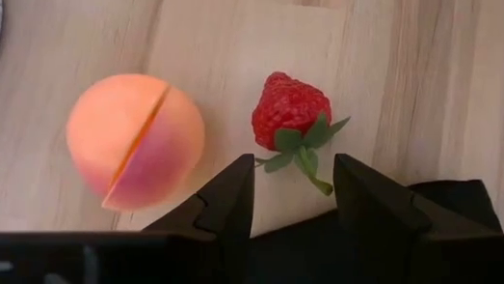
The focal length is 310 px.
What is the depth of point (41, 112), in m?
0.164
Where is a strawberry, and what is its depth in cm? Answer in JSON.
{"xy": [292, 114], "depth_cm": 11.2}
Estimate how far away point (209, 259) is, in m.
0.050
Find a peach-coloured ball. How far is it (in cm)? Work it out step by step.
Location: (135, 133)
Endpoints: (82, 174), (190, 99)
Size in the image = √((190 − 82)² + (174 − 99)²) = 131 px
True size ≈ 4.6 cm
Depth = focal length × true size ÷ size in the image = 310 × 4.6 ÷ 131 = 10.9 cm
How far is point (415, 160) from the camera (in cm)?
13.1
